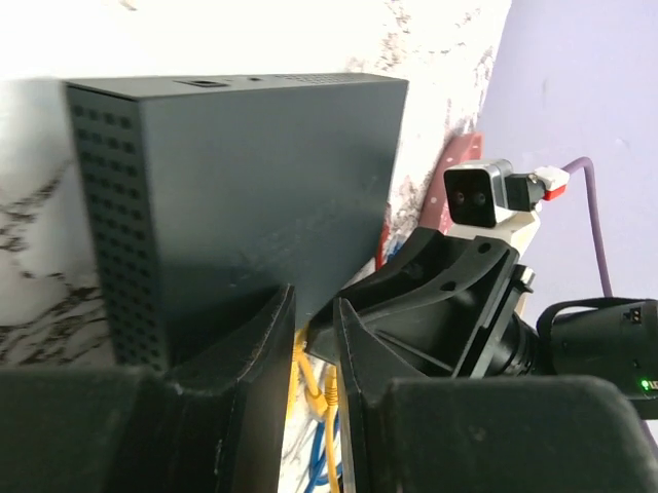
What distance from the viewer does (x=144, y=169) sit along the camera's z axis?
0.082 meters

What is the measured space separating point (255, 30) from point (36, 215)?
8.7 centimetres

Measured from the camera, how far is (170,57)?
0.106m

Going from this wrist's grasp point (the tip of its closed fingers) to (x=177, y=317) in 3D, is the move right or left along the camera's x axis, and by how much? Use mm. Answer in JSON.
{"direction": "left", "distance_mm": 33}

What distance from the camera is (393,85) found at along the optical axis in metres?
0.181

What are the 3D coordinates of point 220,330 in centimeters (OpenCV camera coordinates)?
(-3.4, 2.4, 12.2)

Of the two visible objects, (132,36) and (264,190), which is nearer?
(132,36)

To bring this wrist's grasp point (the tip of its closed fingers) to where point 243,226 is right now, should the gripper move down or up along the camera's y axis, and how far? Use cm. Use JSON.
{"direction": "up", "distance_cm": 2.6}

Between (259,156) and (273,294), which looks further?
(273,294)

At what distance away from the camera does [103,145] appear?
84mm

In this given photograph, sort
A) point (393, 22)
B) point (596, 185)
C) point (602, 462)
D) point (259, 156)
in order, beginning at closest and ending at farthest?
point (602, 462) → point (259, 156) → point (393, 22) → point (596, 185)

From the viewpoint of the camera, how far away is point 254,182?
0.114m

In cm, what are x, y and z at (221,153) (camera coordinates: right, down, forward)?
(-2.7, -2.4, 9.8)

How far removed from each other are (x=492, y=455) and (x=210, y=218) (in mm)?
87

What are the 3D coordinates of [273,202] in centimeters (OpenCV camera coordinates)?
(-1.8, -1.5, 12.6)

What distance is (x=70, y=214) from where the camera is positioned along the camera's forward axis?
0.096 m

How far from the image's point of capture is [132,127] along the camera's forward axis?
0.079 metres

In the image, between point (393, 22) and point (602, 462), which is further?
point (393, 22)

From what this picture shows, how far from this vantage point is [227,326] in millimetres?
125

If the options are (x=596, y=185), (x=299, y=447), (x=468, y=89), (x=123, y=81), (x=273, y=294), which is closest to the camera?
(x=123, y=81)

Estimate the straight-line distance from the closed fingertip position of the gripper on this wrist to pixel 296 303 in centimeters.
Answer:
1.8

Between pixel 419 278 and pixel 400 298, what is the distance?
0.047 metres

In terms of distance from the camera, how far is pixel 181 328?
0.348 feet

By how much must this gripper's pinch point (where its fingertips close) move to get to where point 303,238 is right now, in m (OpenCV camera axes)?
(-0.004, -0.023, 0.003)

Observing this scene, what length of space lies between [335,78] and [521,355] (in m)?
0.205

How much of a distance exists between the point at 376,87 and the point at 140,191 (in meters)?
0.115

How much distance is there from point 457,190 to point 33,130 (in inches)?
9.81
